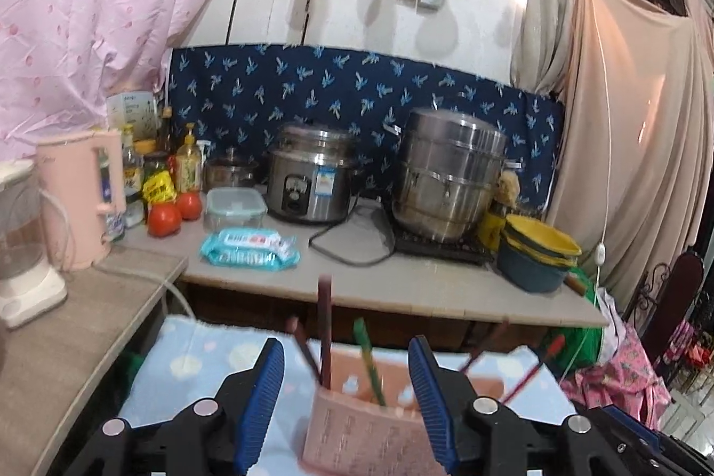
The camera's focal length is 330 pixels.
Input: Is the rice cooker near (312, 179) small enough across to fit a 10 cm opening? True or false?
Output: false
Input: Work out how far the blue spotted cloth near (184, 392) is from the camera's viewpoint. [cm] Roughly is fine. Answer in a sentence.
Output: The blue spotted cloth near (184, 392) appears at a camera distance of 36 cm.
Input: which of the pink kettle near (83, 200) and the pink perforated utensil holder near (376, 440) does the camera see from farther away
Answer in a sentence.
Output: Of the pink kettle near (83, 200) and the pink perforated utensil holder near (376, 440), the more distant from the viewpoint is the pink kettle.
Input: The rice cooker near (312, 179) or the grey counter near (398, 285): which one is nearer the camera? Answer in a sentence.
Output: In the comparison between the rice cooker near (312, 179) and the grey counter near (398, 285), the closer to the camera is the grey counter.
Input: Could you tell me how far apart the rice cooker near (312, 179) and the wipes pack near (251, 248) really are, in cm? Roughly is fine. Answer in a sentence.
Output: As the crow flies, the rice cooker near (312, 179) to the wipes pack near (251, 248) is 27 cm.
